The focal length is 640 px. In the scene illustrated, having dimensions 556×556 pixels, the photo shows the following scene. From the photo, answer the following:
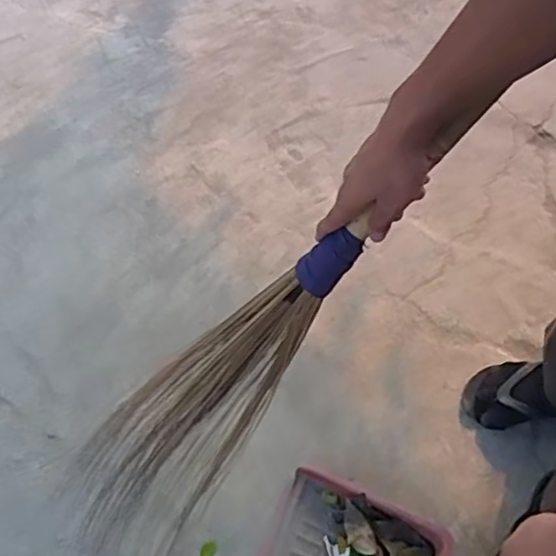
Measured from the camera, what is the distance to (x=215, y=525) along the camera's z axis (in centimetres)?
101.7

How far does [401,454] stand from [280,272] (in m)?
0.41

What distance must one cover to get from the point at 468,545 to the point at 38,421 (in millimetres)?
730

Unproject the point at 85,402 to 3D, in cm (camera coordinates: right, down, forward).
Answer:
(-33.1, 21.4, 112.7)

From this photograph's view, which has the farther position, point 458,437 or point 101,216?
point 101,216

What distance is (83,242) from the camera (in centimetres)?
126.3

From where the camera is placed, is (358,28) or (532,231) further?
(358,28)

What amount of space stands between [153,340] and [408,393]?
471 mm

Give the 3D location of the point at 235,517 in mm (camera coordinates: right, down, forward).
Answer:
(-67, 378, 1023)

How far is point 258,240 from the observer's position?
128.1 cm

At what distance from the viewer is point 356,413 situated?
1.11 m

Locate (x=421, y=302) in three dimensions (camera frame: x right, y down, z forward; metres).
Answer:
(0.274, 0.046, 1.218)

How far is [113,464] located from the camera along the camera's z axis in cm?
95.1

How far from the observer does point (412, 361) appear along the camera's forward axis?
45.78 inches

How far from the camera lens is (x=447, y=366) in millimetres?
1153

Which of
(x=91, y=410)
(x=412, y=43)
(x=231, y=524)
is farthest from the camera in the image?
(x=412, y=43)

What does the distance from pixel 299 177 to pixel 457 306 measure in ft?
1.42

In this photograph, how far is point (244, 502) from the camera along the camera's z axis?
1034 millimetres

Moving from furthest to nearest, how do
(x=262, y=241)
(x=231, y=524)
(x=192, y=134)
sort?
(x=192, y=134), (x=262, y=241), (x=231, y=524)

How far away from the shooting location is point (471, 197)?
1322 millimetres

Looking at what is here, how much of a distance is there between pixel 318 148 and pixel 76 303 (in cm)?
61.4

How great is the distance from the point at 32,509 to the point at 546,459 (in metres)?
0.83

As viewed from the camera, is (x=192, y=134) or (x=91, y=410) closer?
(x=91, y=410)
